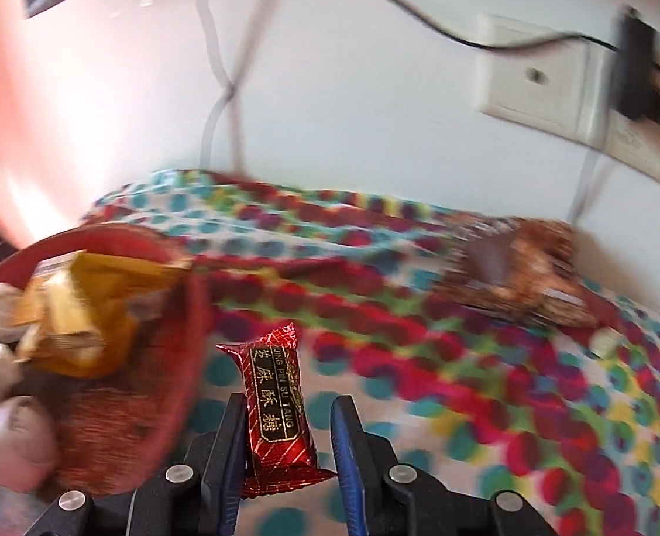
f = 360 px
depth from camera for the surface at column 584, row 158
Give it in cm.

22.6 cm

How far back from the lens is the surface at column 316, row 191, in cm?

37.8 cm

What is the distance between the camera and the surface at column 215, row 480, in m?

0.066 m

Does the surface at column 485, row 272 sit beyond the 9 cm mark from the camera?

Yes

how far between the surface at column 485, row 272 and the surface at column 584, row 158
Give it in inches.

5.7 in

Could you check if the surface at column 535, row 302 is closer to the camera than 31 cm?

Yes

